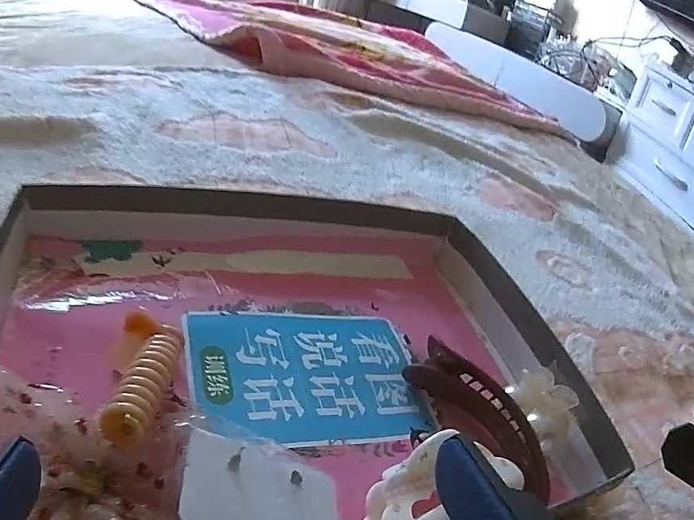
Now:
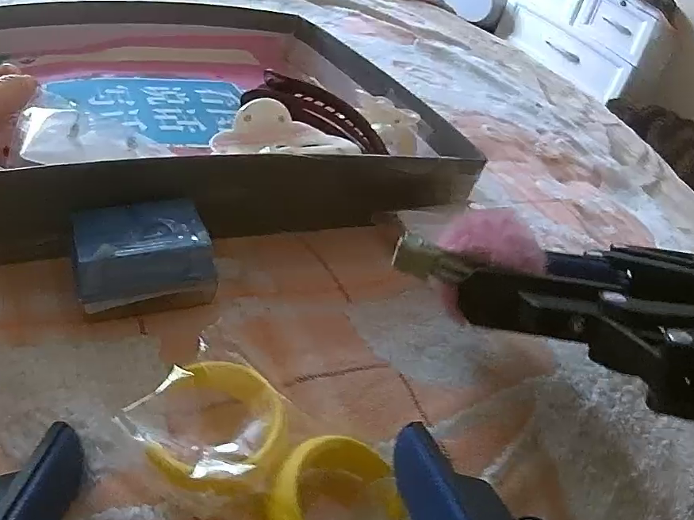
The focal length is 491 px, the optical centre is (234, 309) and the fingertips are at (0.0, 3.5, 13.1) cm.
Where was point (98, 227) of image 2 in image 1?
out of view
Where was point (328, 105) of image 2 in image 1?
[495, 397]
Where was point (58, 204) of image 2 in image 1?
out of view
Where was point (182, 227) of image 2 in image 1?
out of view
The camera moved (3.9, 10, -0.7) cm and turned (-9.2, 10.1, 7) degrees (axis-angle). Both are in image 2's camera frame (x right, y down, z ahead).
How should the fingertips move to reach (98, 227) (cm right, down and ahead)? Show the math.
Match in image 1: out of view, so can't triangulate
Depth by eye: about 14.5 cm
Right of the camera: about -4.2 cm
Down from the camera: about -2.5 cm
Offset = (right, down, depth) - fingertips = (-4.2, -2.5, 14.5) - (0.0, 3.5, 13.1) = (-4.2, -6.0, 1.4) cm
Between the fingers? no
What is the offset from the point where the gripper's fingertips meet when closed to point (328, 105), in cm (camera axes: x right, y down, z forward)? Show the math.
Match in image 1: (495, 397)
Lens distortion: too large to triangulate
Depth by eye: about 23.9 cm
Right of the camera: about 5.0 cm
Down from the camera: about -10.7 cm
Offset = (right, down, depth) - fingertips = (5.0, -10.7, 23.9) - (0.0, 3.5, 13.1) = (5.0, -14.2, 10.8) cm
Between the fingers? no
